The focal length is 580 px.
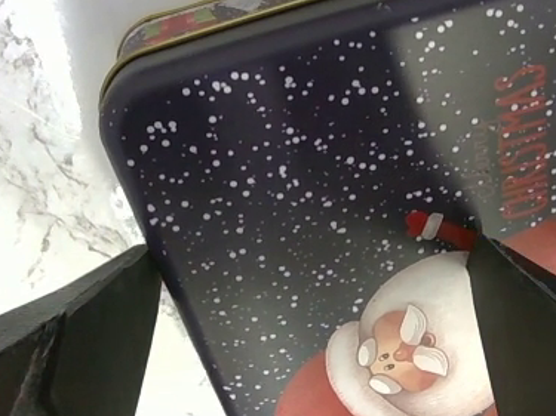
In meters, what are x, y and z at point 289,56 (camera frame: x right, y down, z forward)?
(0.002, -0.031, 0.118)

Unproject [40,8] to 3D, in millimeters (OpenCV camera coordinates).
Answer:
(-66, -56, 164)

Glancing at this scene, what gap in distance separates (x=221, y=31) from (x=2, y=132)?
8.9 centimetres

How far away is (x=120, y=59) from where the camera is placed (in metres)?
0.128

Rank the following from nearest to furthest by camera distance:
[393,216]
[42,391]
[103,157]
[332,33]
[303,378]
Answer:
1. [42,391]
2. [332,33]
3. [393,216]
4. [303,378]
5. [103,157]

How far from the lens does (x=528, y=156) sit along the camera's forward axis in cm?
13.6

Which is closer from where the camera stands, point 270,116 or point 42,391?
point 42,391

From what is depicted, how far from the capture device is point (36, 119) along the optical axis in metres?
0.178

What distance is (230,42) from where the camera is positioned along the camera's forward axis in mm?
120

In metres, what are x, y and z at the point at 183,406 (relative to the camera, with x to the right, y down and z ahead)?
(-0.038, 0.081, 0.243)

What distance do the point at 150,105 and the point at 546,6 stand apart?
0.086 meters

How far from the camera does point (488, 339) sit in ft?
0.431

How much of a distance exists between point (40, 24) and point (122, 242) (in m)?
0.075

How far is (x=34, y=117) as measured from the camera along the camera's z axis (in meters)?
0.178

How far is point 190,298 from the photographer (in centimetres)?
14.4

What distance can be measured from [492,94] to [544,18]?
0.019 metres

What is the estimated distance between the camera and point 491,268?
0.424ft

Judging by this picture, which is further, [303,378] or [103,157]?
[103,157]

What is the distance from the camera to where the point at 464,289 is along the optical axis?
153 millimetres

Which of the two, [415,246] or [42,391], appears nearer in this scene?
[42,391]

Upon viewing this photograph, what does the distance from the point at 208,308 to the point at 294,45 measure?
0.067 meters

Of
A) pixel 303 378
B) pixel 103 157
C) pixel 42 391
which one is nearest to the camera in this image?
pixel 42 391

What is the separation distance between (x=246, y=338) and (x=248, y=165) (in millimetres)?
49
